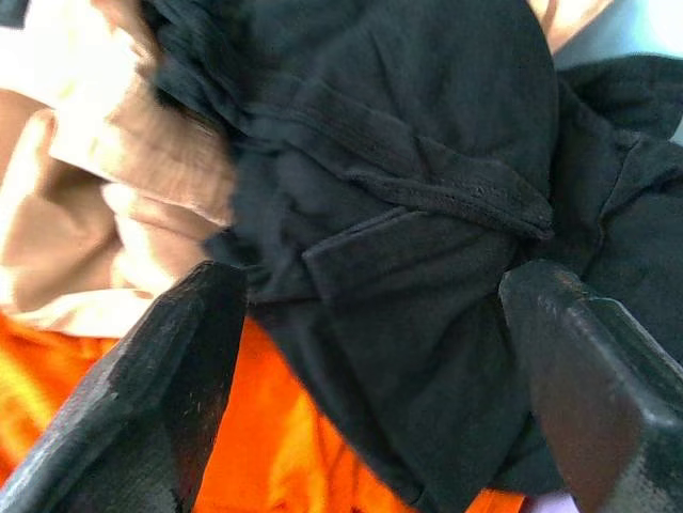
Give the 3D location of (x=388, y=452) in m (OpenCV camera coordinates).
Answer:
(0.017, 0.074, 0.158)

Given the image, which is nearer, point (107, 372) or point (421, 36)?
point (107, 372)

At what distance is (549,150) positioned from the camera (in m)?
0.179

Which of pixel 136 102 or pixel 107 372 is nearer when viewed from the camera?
pixel 107 372

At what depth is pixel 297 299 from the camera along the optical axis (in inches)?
6.09

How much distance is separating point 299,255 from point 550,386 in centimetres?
9.3

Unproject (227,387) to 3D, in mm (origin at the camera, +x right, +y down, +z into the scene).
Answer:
(-24, 29, 90)

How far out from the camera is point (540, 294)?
0.083m

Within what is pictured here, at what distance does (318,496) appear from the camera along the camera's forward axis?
0.162m

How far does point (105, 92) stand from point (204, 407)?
11.8cm

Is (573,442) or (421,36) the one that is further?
(421,36)

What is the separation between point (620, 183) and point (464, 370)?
0.365ft

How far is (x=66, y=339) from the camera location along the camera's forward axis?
0.163m

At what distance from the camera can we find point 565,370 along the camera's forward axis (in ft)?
0.245

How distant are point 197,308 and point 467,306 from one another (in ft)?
0.388

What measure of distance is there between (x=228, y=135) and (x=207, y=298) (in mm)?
101

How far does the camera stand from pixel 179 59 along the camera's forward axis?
147mm

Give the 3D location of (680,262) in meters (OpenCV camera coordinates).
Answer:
(0.151, 0.005, 0.192)

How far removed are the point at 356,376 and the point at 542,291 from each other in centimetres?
9.1

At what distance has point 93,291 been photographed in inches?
6.55

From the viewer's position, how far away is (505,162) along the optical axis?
167mm
